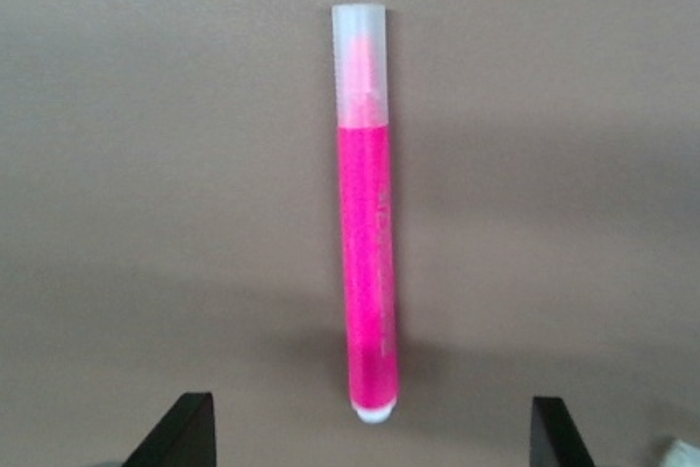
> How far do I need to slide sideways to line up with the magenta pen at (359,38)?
Left: 6 mm
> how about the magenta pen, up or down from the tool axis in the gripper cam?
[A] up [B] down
A
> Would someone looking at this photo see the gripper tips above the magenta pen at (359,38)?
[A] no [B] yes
A
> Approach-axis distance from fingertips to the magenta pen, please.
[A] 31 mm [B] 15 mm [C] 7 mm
A
